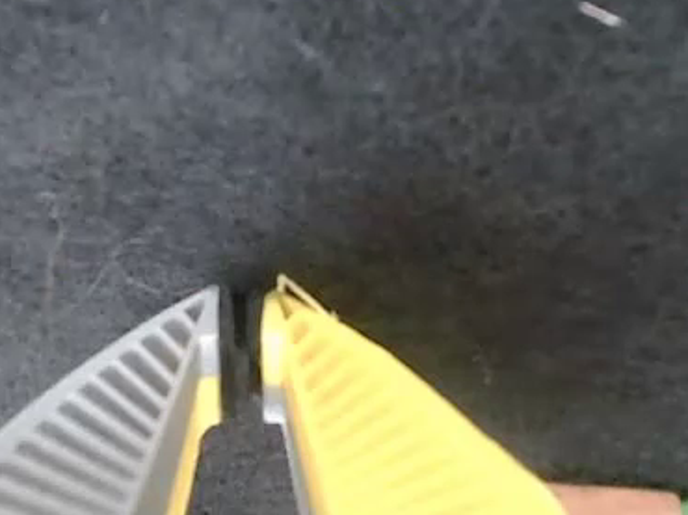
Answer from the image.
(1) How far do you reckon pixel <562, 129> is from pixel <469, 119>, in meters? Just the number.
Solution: 0.009
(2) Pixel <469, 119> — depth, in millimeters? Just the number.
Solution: 82
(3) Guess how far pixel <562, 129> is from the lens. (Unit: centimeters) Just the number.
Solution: 8.1
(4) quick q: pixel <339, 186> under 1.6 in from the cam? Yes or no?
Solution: no
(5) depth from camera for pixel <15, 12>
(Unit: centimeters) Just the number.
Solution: 7.9
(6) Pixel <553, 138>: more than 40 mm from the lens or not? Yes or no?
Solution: yes
